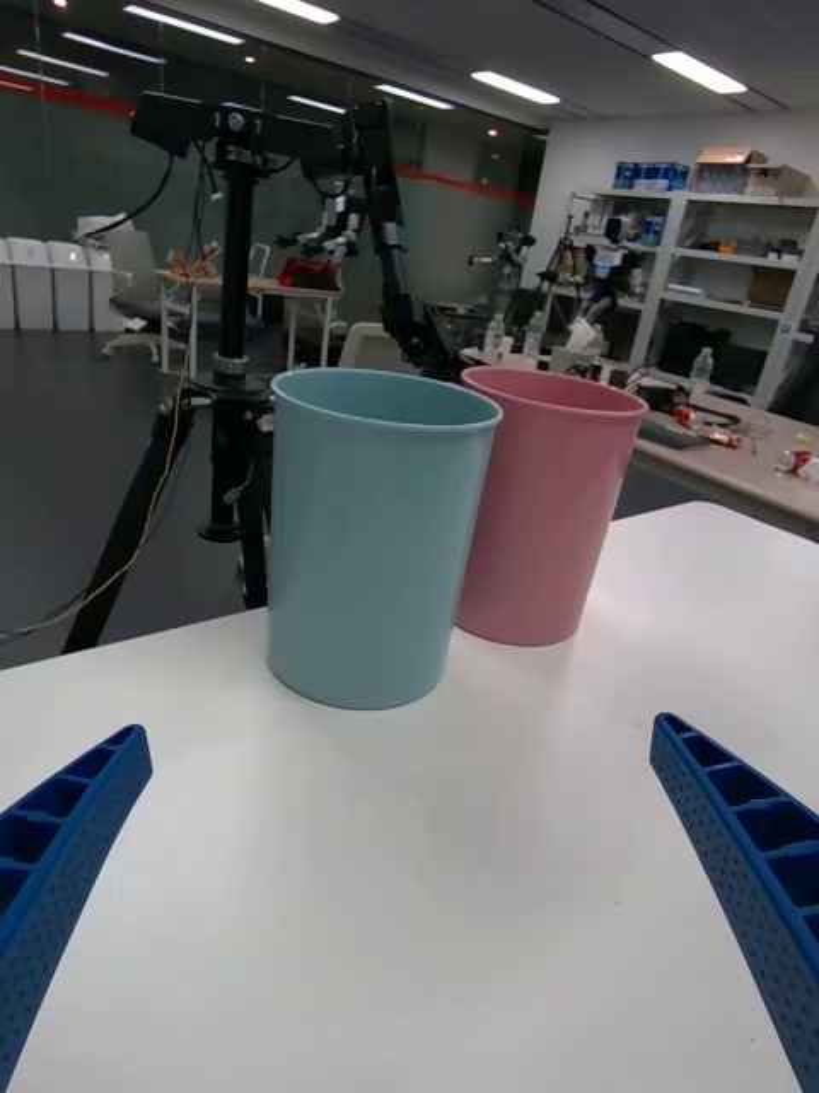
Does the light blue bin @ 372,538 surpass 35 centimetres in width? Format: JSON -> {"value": false}
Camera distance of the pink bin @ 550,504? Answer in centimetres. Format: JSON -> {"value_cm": 55.5}
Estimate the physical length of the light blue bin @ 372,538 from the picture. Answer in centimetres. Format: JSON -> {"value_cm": 26.8}
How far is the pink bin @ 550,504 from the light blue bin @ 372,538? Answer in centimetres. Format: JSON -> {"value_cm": 18.5}
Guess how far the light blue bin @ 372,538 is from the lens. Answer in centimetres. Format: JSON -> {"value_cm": 44.1}
